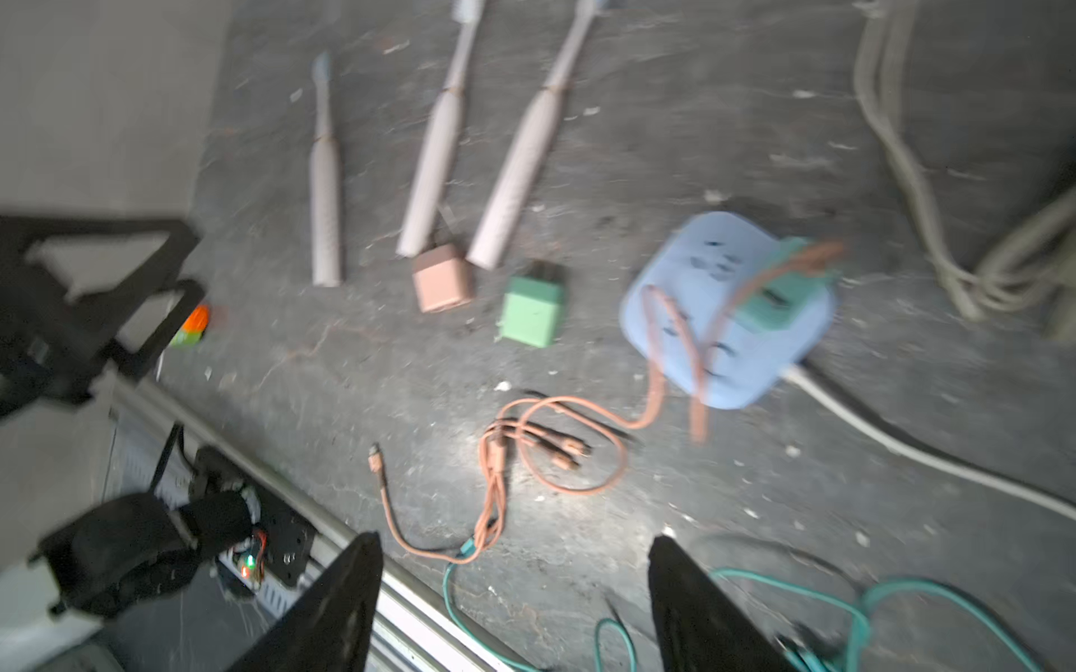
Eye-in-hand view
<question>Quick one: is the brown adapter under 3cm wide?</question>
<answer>No.</answer>
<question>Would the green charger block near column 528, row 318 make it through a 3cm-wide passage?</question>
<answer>No.</answer>
